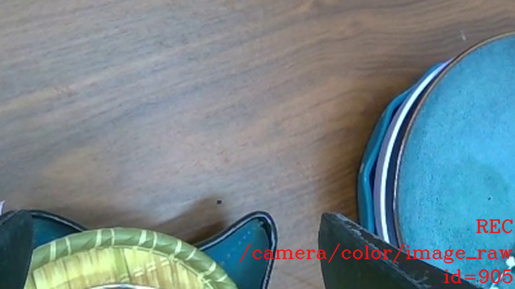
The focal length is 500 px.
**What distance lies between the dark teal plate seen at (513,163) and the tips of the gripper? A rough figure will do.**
308 mm.

